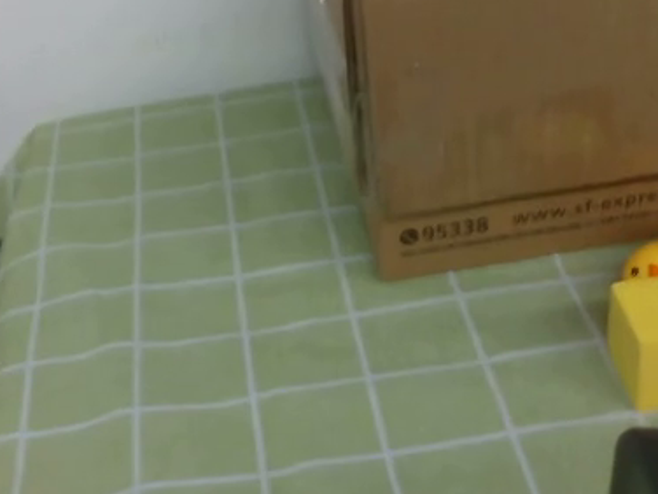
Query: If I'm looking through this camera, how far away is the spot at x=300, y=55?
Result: around 65.9 cm
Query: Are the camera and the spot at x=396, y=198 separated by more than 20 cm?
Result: yep
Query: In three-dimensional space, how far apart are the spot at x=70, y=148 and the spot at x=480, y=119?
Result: around 28.3 cm
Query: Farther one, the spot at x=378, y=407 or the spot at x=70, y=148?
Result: the spot at x=70, y=148
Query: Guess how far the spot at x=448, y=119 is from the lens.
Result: around 43.9 cm
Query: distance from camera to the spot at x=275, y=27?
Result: around 64.6 cm
